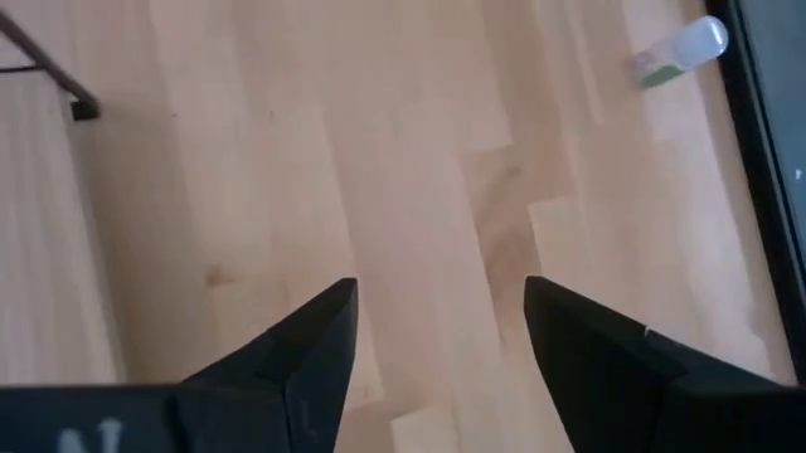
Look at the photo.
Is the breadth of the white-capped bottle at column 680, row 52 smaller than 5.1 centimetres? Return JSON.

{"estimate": true}

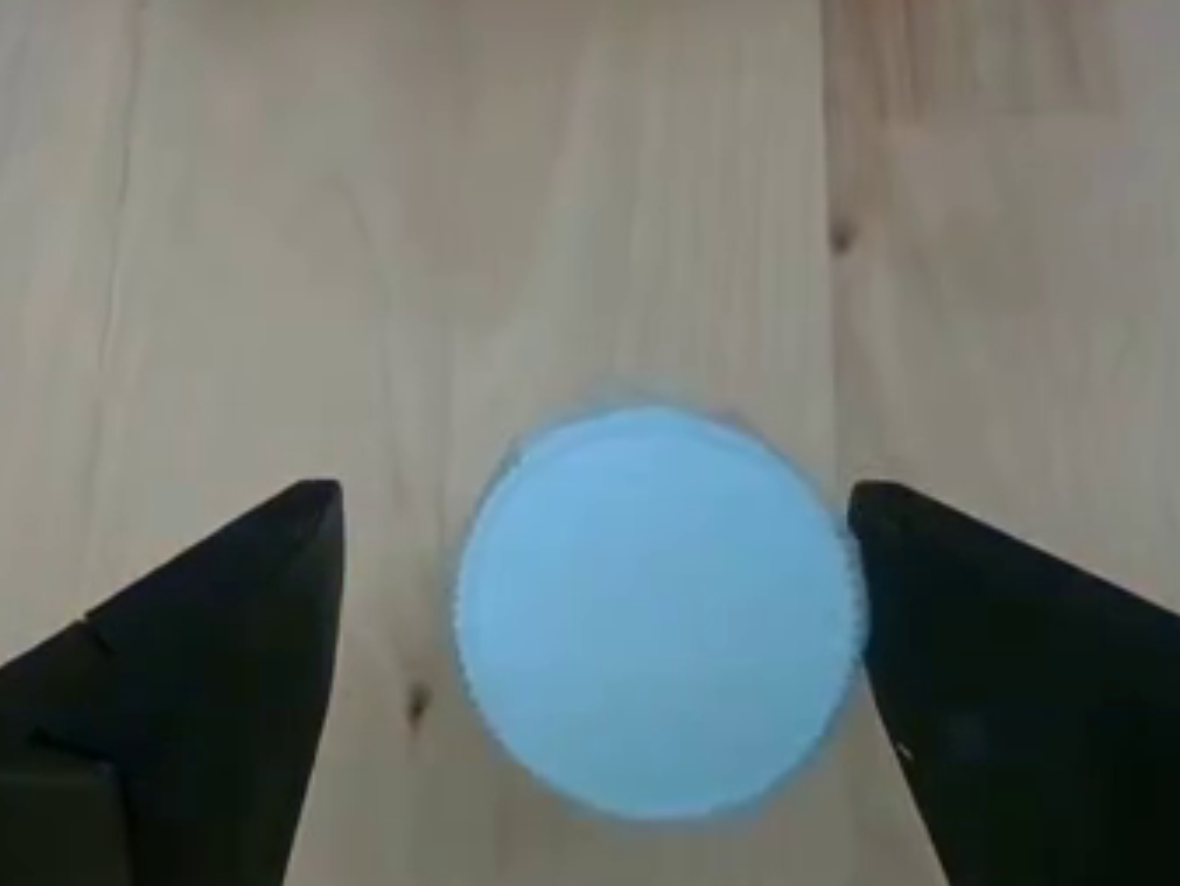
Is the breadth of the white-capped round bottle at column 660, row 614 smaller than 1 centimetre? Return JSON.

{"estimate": false}

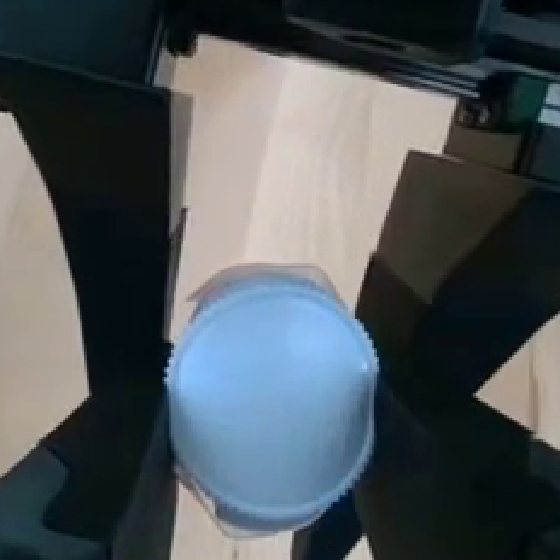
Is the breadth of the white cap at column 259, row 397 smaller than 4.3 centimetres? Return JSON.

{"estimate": true}

